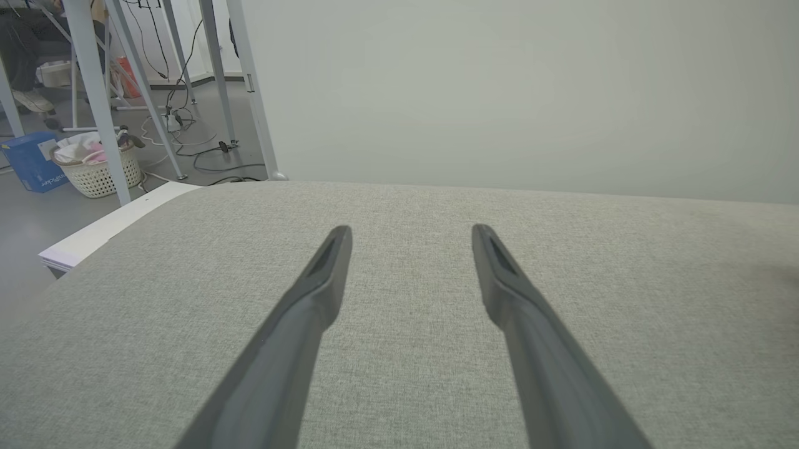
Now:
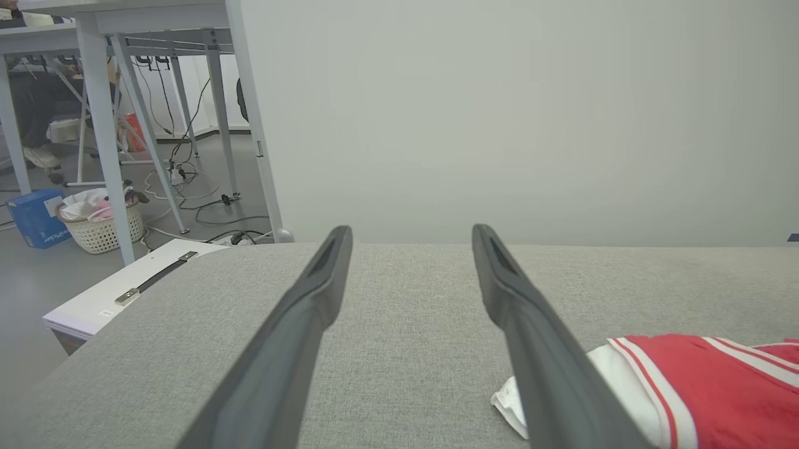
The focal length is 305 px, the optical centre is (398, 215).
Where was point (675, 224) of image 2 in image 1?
[691, 178]
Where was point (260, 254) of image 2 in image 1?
[249, 190]
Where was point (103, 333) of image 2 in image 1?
[84, 263]
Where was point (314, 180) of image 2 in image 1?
[310, 119]
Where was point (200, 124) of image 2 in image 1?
[196, 69]
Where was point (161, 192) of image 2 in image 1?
[157, 138]
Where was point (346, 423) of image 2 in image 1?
[327, 350]
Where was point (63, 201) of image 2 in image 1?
[57, 144]
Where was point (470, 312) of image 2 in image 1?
[467, 249]
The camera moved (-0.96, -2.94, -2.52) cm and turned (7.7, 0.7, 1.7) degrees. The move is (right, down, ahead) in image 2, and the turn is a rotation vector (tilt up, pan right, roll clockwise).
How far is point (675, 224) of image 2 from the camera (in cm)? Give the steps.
Match in image 1: (691, 178)
Lens distortion: too large to triangulate
Depth ≈ 61.1 cm
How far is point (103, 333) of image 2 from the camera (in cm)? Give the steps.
Match in image 1: (84, 263)
Lens distortion: too large to triangulate
Depth ≈ 31.1 cm
